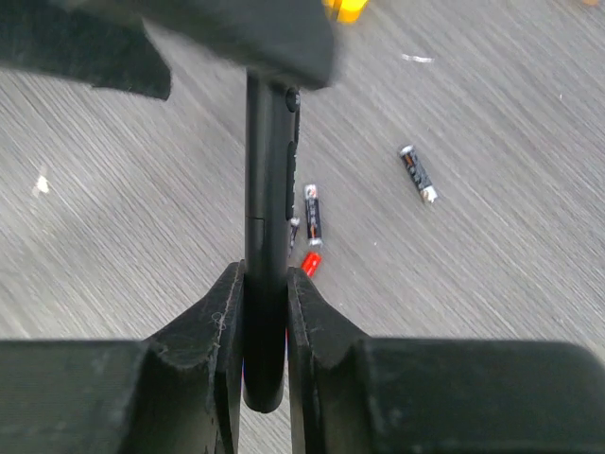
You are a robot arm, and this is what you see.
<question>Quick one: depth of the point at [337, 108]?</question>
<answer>30.6 centimeters</answer>
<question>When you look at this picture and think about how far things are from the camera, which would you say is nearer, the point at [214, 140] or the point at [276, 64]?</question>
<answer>The point at [276, 64]</answer>
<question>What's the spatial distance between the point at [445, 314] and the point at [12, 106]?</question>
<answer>34.5 centimeters</answer>
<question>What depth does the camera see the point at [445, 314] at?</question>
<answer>29.0 centimeters</answer>
